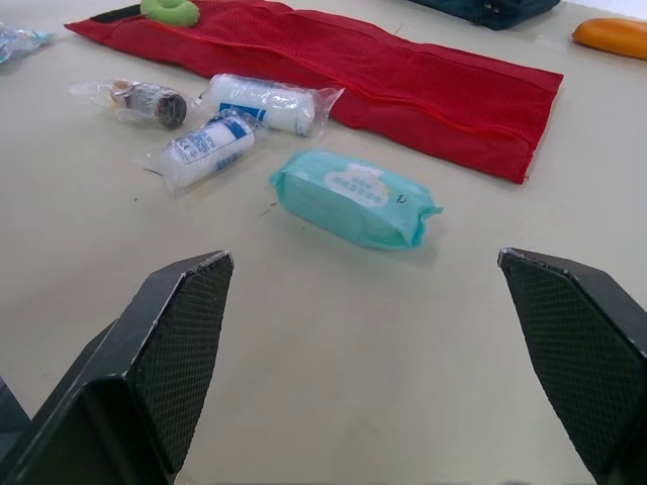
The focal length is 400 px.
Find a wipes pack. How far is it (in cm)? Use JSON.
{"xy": [354, 199], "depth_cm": 22.9}
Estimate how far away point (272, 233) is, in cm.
23.8
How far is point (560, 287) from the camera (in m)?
0.076
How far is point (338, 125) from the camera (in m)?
0.325
